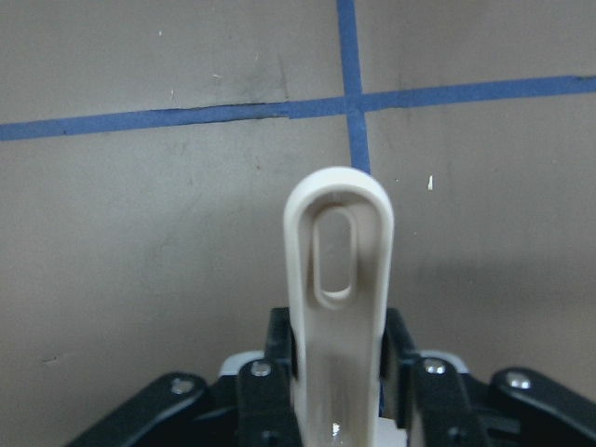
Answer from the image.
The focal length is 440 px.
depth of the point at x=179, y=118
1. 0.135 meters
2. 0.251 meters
2. 0.251 meters
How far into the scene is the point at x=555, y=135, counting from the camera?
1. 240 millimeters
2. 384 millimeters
1. 240 millimeters
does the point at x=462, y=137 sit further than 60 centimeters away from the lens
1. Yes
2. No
2. No
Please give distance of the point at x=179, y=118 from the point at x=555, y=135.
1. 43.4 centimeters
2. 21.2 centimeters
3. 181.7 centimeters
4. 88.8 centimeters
2. 21.2 centimeters
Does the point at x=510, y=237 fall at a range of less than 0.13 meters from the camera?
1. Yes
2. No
2. No
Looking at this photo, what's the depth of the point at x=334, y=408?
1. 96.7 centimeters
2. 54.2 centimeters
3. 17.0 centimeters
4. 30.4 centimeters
3. 17.0 centimeters
